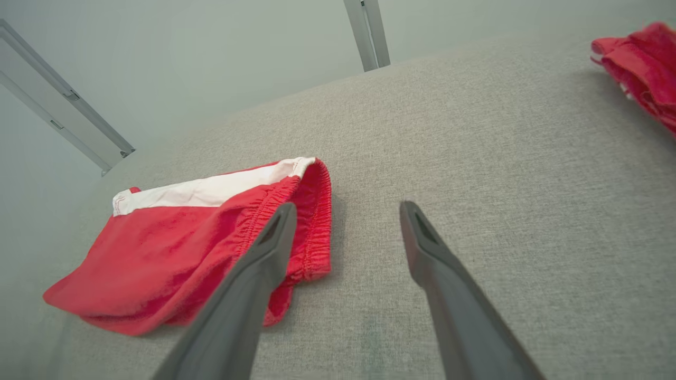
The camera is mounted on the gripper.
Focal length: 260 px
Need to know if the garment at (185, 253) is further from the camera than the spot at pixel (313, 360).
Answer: yes
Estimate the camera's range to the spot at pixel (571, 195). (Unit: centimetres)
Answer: approx. 15.9 cm
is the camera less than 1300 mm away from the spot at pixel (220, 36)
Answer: yes
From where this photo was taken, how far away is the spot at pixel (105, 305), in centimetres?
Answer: approx. 20.4 cm
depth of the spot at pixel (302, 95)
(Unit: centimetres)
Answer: approx. 40.1 cm
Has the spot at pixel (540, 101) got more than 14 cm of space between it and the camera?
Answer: yes
